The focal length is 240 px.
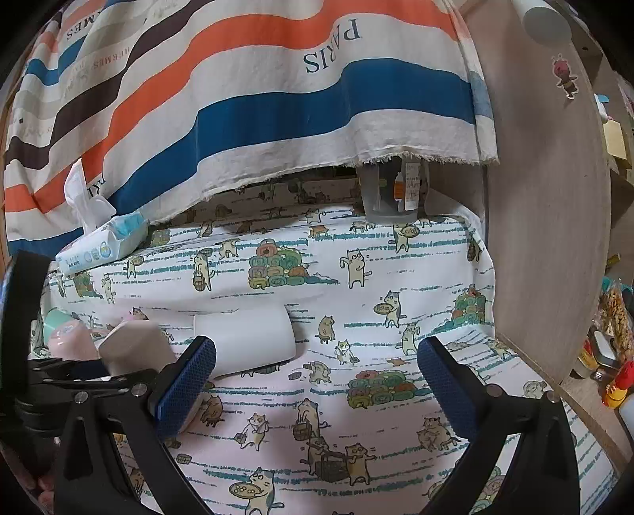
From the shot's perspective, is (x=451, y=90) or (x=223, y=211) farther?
(x=223, y=211)

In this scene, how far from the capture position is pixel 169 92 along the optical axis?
0.247 m

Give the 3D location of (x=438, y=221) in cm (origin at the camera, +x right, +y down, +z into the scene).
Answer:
(16.8, -6.3, 30.4)

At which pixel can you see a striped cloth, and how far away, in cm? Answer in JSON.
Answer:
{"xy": [277, 99], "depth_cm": 24.5}

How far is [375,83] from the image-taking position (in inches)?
7.62

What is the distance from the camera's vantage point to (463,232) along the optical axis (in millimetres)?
305

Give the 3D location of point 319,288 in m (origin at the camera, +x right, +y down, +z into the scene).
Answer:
(0.004, 0.028, 0.314)

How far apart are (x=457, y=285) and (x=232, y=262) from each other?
0.326m

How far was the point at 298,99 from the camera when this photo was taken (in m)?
0.266

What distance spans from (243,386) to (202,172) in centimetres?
25.8

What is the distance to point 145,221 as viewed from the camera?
1.229ft

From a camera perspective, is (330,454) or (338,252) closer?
(330,454)

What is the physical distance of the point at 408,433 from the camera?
0.171m

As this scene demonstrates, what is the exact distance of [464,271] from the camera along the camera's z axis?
0.324 m

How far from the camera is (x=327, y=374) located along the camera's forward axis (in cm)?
27.5

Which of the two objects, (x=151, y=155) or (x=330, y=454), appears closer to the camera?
(x=330, y=454)

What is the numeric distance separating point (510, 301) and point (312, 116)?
0.371 metres

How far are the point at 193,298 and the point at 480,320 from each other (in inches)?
17.06
